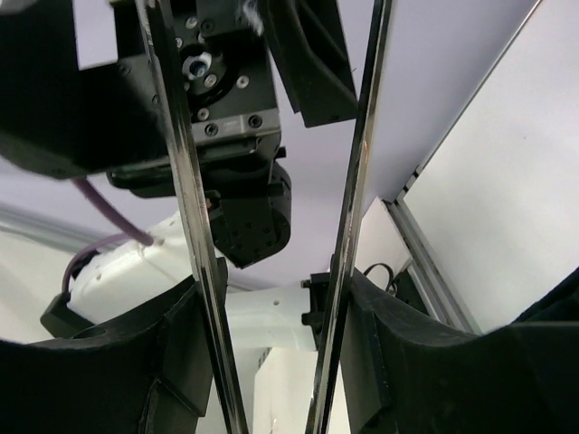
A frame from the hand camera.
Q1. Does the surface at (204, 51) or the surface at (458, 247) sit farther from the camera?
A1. The surface at (458, 247).

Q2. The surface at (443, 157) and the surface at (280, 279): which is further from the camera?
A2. The surface at (280, 279).

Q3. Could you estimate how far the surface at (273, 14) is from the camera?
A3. 8.6 cm.

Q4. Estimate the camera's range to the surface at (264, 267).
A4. 73.6 cm.

